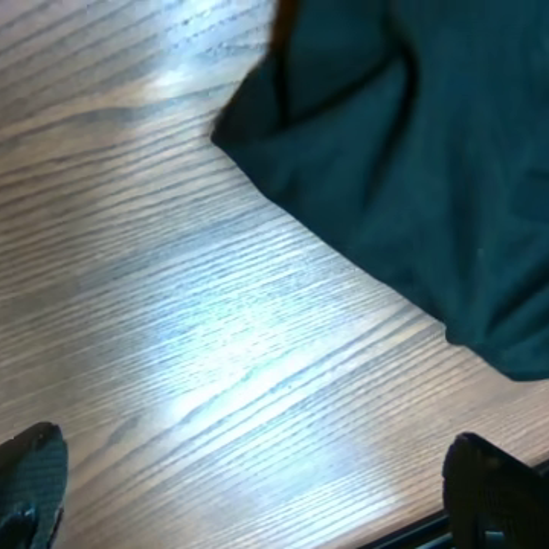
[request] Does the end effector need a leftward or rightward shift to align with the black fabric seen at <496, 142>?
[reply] Right, as far as I can tell.
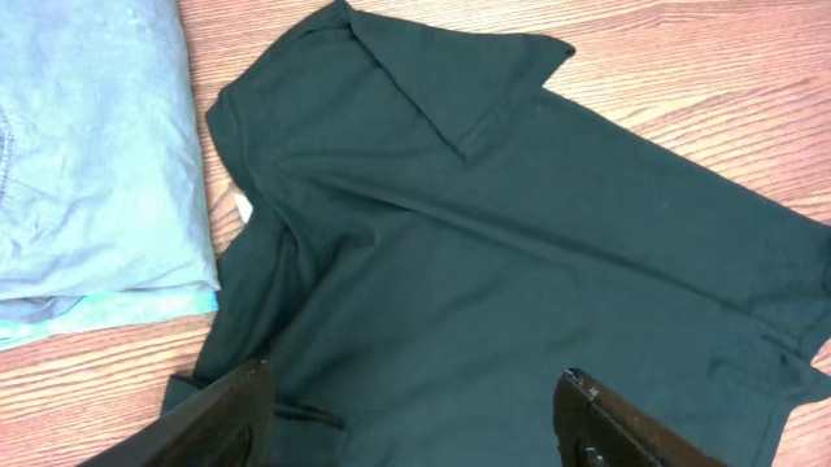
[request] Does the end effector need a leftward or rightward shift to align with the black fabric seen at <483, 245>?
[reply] Right, as far as I can tell.
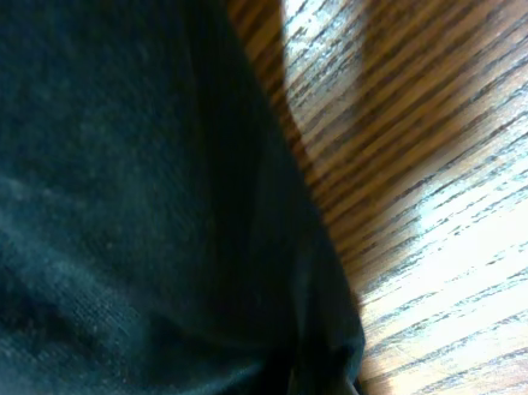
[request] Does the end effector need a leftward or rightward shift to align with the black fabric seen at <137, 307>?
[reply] Left, as far as I can tell.
